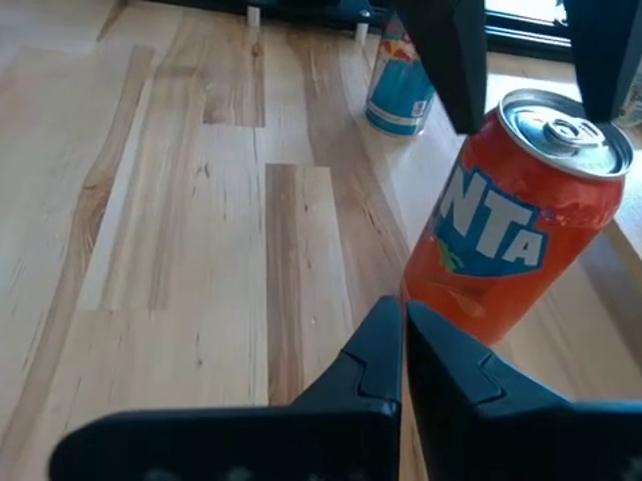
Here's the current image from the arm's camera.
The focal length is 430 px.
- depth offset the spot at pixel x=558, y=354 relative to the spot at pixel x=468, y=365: 165 mm
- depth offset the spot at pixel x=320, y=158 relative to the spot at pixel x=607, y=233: 63 mm
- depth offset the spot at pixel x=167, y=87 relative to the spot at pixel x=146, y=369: 139 mm
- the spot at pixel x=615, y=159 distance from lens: 143 mm
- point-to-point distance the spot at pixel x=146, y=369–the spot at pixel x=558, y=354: 214 mm
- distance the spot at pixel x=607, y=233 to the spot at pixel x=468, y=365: 241 mm
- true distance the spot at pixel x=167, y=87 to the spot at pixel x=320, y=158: 131 mm
